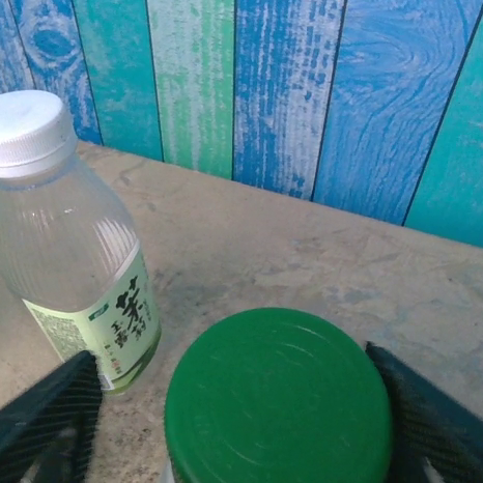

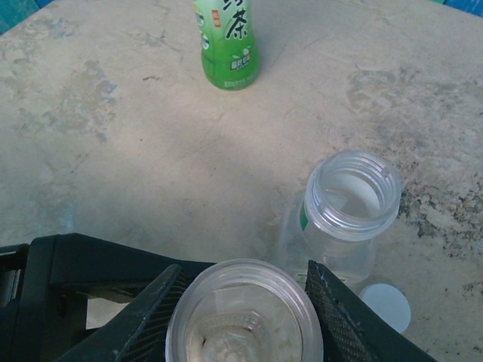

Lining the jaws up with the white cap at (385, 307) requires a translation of 116 mm right and 131 mm down.
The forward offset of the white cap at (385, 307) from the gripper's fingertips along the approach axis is 96 mm.
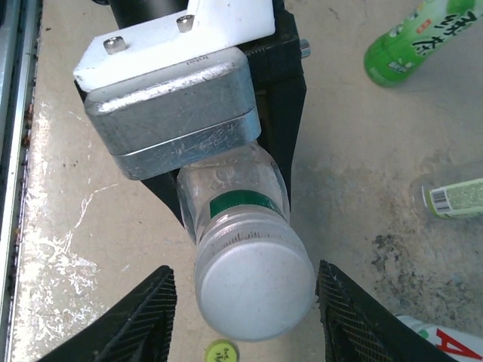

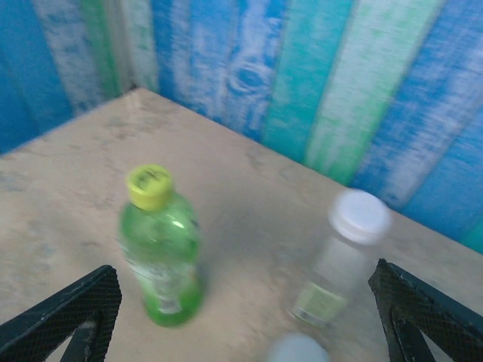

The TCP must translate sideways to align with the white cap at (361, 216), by 87 mm right.
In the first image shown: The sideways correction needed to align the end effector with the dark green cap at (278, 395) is 9 mm right.
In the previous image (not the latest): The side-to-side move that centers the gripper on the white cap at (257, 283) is 3 mm right.
